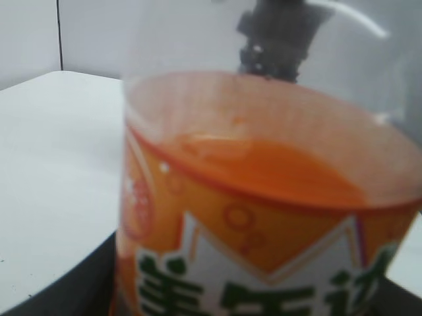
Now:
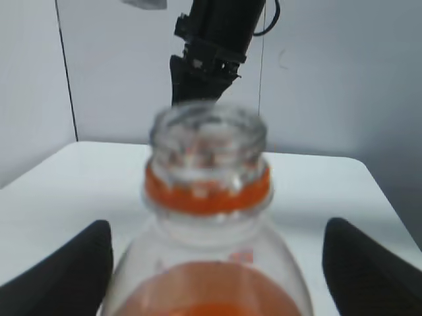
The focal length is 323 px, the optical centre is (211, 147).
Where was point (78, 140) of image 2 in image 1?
[62, 69]
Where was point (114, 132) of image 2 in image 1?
[103, 64]
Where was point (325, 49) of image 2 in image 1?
out of view
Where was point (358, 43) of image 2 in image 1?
out of view
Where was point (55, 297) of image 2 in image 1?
on the gripper
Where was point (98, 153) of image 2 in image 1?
[84, 83]
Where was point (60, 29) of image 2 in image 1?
out of view
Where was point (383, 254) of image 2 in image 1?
on the gripper
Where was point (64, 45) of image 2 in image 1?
out of view
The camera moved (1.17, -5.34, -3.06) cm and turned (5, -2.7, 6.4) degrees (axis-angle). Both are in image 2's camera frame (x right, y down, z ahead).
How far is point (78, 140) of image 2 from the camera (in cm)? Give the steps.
In image 1: (62, 69)
Lens distortion: small
Without the rotation = (62, 69) rotated by (-5, 2.7, -6.4) degrees = (76, 115)
Disparity in y = 115 - 140 = -25 px
Pixels from centre = 115 - 147 = -32 px
Depth = (focal length * move down - pixels from centre * move ahead) / disparity = (323 * (-5.34) - (-32) * (-3.06)) / (-25) = (-1724.82 - 97.92) / (-25) = -1822.74 / (-25) = 72.9 cm
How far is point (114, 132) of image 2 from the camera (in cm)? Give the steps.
In image 1: (103, 64)
Lens distortion: small
Without the rotation = (103, 64) rotated by (-5, 2.7, -6.4) degrees = (115, 106)
Disparity in y = 106 - 132 = -26 px
Pixels from centre = 106 - 147 = -41 px
Depth = (focal length * move down - pixels from centre * move ahead) / disparity = (323 * (-5.34) - (-41) * (-3.06)) / (-26) = (-1724.82 - 125.46) / (-26) = -1850.28 / (-26) = 71.2 cm
